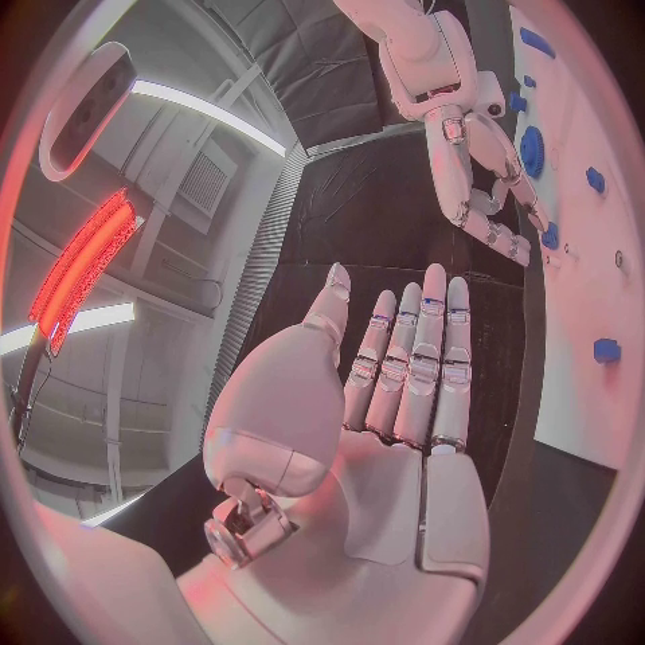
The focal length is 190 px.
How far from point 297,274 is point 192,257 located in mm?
1467

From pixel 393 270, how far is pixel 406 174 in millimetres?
479

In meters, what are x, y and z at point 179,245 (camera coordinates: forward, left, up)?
(1.511, 1.566, 0.691)

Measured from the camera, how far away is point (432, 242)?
66.4 centimetres

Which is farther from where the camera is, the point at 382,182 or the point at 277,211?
the point at 277,211

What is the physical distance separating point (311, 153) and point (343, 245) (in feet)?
3.340

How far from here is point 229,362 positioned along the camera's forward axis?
1.374 meters

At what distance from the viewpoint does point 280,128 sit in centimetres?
189.7

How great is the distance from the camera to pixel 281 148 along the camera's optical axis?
5.558ft

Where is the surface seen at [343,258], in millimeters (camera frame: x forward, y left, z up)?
(912, -93, 277)

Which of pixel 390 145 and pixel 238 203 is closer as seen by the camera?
pixel 390 145

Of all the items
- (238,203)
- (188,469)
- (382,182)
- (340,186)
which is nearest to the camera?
(188,469)

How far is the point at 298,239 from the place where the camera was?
115.6 centimetres

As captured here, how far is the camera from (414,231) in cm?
71.7

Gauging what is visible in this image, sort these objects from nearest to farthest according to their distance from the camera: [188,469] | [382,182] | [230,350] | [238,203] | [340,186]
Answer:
1. [188,469]
2. [382,182]
3. [340,186]
4. [230,350]
5. [238,203]

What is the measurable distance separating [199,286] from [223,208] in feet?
2.623

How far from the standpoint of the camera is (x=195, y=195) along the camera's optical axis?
1537 millimetres

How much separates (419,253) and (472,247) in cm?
22.5

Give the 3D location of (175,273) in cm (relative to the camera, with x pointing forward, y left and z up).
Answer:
(152.0, 159.6, 44.5)

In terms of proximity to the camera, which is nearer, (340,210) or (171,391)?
(340,210)

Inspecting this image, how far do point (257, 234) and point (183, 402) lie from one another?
5.406ft

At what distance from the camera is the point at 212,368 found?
154.1cm

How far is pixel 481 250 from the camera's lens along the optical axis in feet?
1.749
